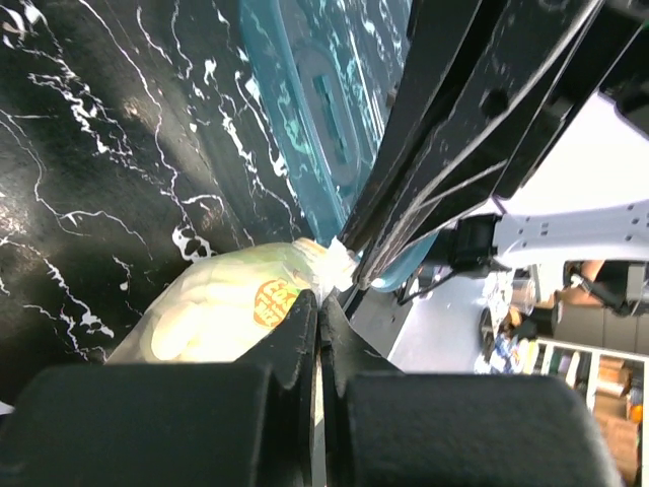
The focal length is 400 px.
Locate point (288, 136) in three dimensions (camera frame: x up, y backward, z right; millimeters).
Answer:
(114, -408, -39)

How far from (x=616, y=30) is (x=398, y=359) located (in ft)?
1.815

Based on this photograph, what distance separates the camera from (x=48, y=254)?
0.802 ft

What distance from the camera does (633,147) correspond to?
65.5cm

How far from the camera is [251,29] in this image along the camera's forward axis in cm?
33.9

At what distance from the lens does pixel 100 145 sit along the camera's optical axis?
26.6 centimetres

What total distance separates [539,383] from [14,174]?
0.286m

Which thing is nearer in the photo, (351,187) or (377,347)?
(351,187)

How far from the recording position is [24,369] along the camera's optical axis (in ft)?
0.778

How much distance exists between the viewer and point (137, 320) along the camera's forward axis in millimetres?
291

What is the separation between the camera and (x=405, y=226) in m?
0.156

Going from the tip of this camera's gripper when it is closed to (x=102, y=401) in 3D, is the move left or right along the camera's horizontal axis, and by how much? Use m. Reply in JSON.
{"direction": "left", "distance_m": 0.017}

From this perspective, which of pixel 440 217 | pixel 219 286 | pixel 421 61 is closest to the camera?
pixel 421 61

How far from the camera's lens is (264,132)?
383mm

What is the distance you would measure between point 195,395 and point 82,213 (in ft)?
0.896

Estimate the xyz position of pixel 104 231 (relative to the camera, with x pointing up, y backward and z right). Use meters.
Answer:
(0.011, -0.270, -0.152)

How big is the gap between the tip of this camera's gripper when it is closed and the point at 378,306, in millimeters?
427

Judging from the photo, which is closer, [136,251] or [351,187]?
[136,251]

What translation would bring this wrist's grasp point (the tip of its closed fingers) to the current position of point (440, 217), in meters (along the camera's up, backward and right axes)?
(0.033, -0.031, 0.054)

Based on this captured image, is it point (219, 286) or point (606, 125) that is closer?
point (219, 286)

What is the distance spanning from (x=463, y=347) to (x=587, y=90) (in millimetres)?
803

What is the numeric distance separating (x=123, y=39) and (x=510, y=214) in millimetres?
481

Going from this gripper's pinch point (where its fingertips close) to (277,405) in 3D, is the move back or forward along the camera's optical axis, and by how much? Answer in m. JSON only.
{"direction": "back", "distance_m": 0.106}

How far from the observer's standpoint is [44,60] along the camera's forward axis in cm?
23.8

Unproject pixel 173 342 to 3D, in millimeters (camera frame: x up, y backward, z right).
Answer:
(-47, -193, -74)

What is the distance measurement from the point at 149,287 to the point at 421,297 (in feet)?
1.590

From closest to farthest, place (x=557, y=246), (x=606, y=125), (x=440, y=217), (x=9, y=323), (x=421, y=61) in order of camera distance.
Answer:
1. (x=421, y=61)
2. (x=440, y=217)
3. (x=9, y=323)
4. (x=557, y=246)
5. (x=606, y=125)
